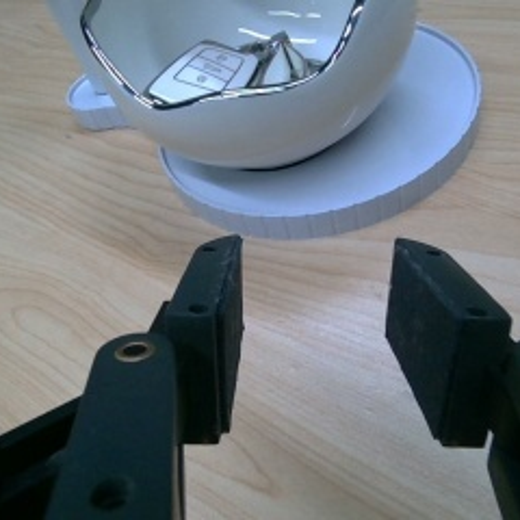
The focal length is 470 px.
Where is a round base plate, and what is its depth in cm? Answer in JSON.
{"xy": [406, 152], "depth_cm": 20.8}
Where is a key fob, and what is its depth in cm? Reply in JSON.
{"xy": [198, 70], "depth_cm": 22.5}
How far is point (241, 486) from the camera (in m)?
0.153
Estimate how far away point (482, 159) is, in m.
0.215
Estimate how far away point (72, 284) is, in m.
0.225
